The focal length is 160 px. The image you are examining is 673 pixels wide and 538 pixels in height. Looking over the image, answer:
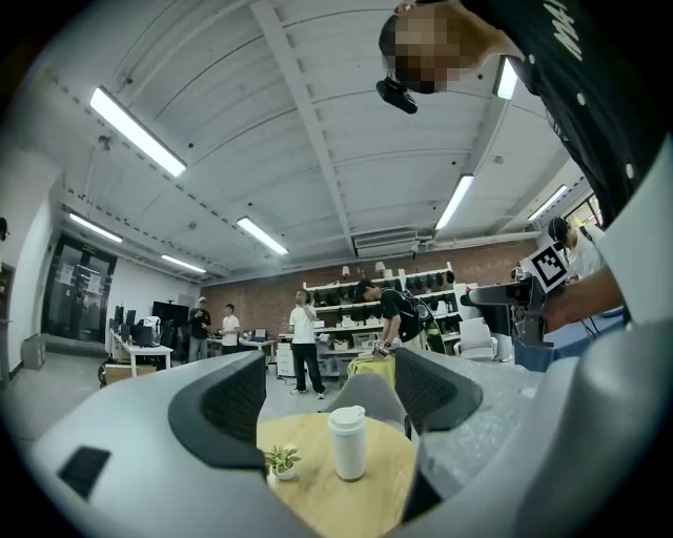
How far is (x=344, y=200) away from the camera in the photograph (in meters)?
2.408

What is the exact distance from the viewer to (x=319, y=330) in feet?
10.237

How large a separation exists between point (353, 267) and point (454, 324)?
256.7 cm

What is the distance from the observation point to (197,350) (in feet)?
8.445

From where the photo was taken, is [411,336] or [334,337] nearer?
[411,336]

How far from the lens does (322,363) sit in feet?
9.136

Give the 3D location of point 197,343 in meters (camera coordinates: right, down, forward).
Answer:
(-3.000, 1.590, 2.606)

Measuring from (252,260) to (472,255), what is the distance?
5.848 m

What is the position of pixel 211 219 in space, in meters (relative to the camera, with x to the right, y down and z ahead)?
(-2.213, -0.907, 2.346)

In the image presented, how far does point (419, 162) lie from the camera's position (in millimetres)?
1734

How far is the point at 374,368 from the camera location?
146.3 cm

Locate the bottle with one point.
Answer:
(346,442)

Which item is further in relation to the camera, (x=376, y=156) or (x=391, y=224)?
(x=391, y=224)

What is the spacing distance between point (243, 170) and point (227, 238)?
1.858m

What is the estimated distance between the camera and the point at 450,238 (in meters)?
3.452

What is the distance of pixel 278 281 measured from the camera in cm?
430.0

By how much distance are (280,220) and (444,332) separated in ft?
12.674

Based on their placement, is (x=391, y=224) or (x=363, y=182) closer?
(x=363, y=182)
